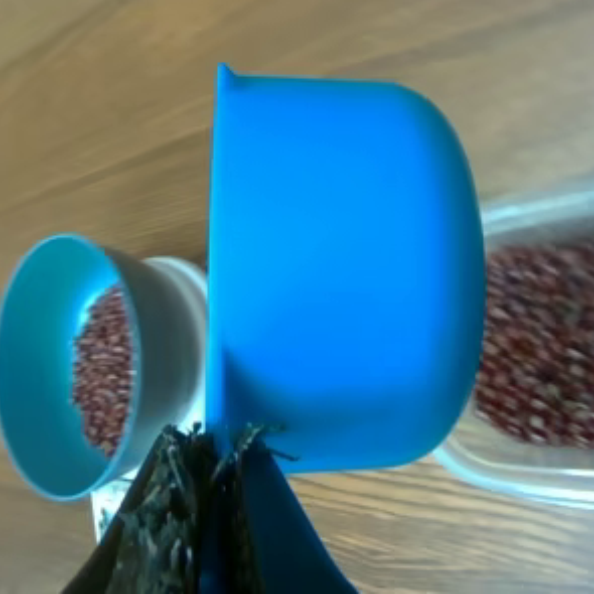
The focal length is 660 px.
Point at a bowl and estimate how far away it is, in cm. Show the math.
Position in the image: (69, 268)
Edges: (98, 244), (98, 486)
Size in the image = 486 − 244 = 242 px
Physical size ≈ 16.1 cm
Depth = focal length × physical size / size in the image = 660 × 16.1 / 242 = 43.9 cm
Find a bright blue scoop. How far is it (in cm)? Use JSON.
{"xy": [347, 242], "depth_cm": 10.5}
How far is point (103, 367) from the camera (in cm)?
46.1
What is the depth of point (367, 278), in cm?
10.4
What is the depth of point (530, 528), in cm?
31.4
